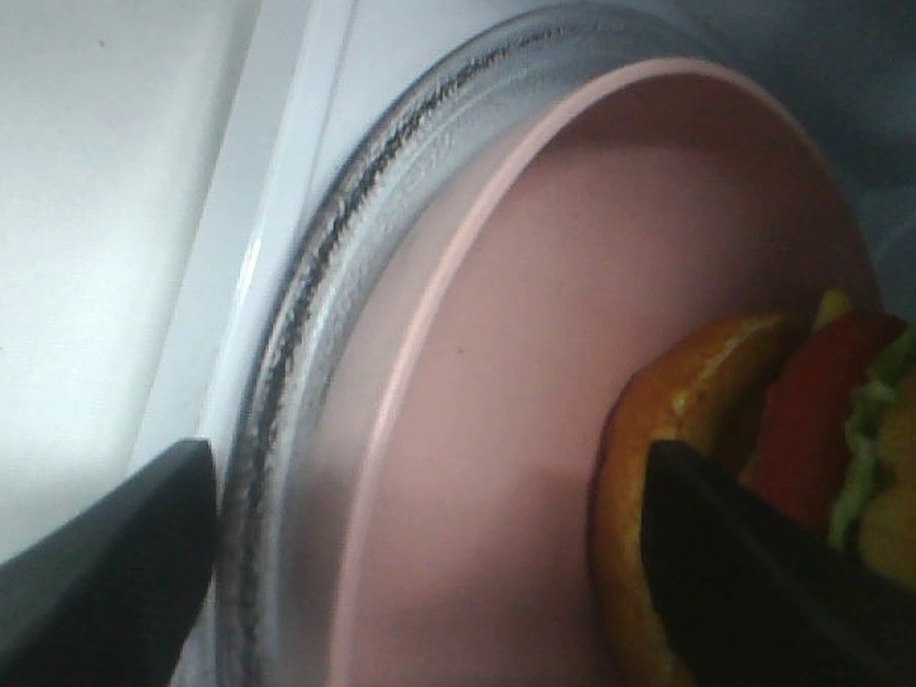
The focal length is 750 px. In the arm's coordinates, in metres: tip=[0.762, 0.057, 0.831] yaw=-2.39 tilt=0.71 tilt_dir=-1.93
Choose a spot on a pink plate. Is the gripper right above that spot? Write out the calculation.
Pink plate: at (554, 387)
Spot straight below the gripper: (339, 453)
Gap right in the image ≈ 0.061 m
Gap up in the image ≈ 0.005 m
Image right, in the arm's axes = (cos(yaw), sin(yaw)) = (cos(-2.39), sin(-2.39)) = (-0.731, -0.683)
Image up, in the arm's axes = (-sin(yaw), cos(yaw)) = (0.683, -0.731)
Move = gap right · image right + gap up · image up = 0.061 · (-0.731, -0.683) + 0.005 · (0.683, -0.731) = (-0.041, -0.045) m
Goal = tip + move = (0.762, 0.057) + (-0.041, -0.045) = (0.721, 0.012) m
Distance to move = √((-0.041)² + (-0.045)²) = 0.061 m
Lined up (within 0.02 m)? 0.061 ≥ 0.02, so no
